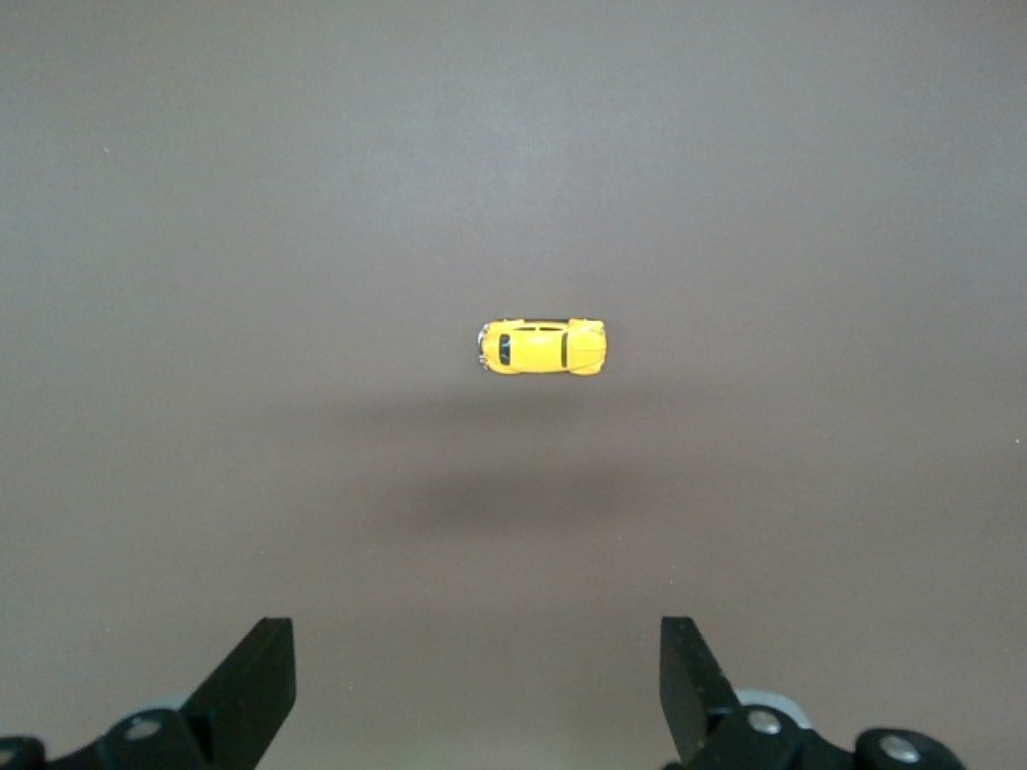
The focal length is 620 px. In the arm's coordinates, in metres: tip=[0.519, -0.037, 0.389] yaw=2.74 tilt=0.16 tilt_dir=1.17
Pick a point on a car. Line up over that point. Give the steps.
Car: at (544, 347)
Where the gripper would land: (505, 358)
Error right in the image ≈ 0.033 m
Error up in the image ≈ 0.010 m
Image right, in the arm's axes = (cos(yaw), sin(yaw)) = (cos(2.74), sin(2.74)) = (-0.920, 0.391)
Image up, in the arm's axes = (-sin(yaw), cos(yaw)) = (-0.391, -0.920)
Move = error right × image right + error up × image up = 0.033 × (-0.920, 0.391) + 0.010 × (-0.391, -0.920) = (-0.034, 0.004) m
New position = tip + move = (0.519, -0.037) + (-0.034, 0.004) = (0.485, -0.033) m
Length of the move = √((-0.034)² + 0.004²) = 0.034 m
Lined up before the move (within 0.02 m)? 0.034 ≥ 0.02, so no
